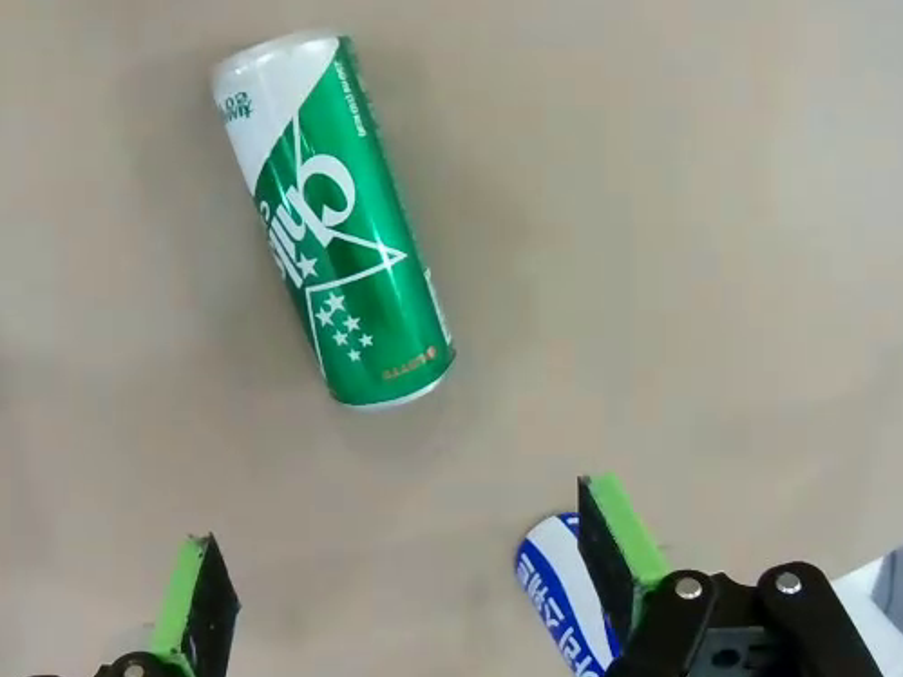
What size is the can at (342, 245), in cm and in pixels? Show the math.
Actual size ≈ 13.3 cm
Opposite edges: (272, 40), (396, 403)
Size in the image = √((396 − 272)² + (403 − 40)²) = 384 px
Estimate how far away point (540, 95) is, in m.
0.26
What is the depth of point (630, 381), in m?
0.31
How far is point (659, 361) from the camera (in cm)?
30.9
